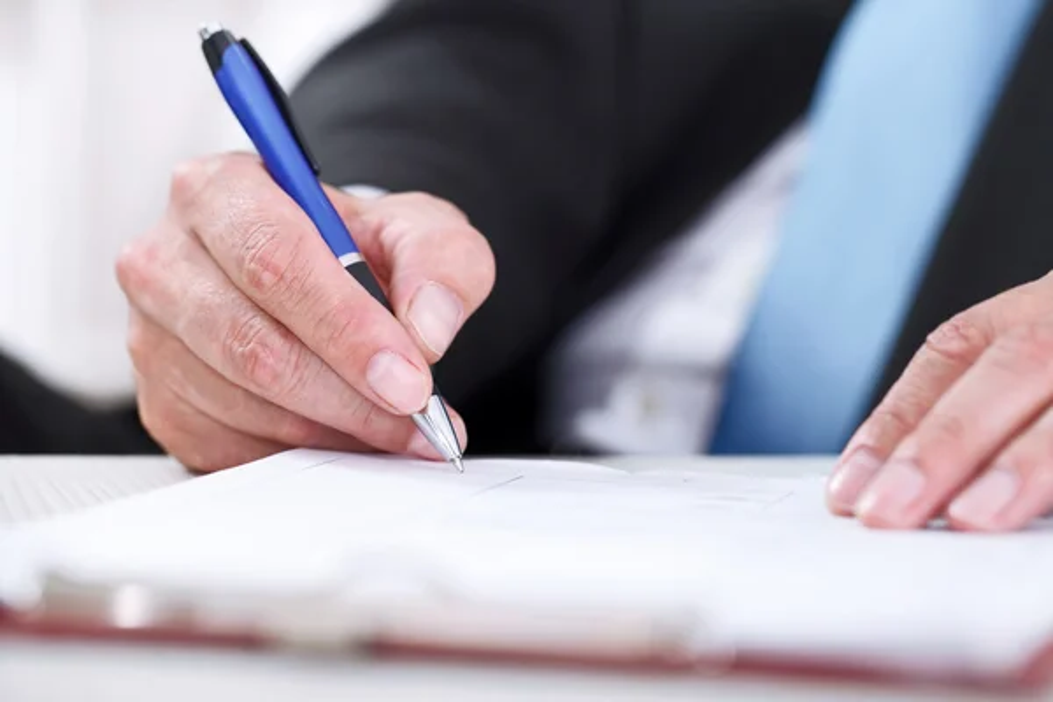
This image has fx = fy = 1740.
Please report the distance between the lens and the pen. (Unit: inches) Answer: The camera depth at the pen is 18 inches.
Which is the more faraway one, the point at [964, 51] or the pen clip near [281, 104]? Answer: From the camera's viewpoint, the farther of the point at [964, 51] and the pen clip near [281, 104] is the point at [964, 51].
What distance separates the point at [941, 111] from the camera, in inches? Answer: The camera sees the point at [941, 111] at a depth of 24 inches.
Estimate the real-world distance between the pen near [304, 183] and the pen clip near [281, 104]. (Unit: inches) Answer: Between the pen near [304, 183] and the pen clip near [281, 104], the distance is 1 inch.
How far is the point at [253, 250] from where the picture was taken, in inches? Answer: The estimated depth of the point at [253, 250] from the camera is 17 inches.
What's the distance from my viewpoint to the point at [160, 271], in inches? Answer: Looking through the camera, the point at [160, 271] is about 18 inches away.
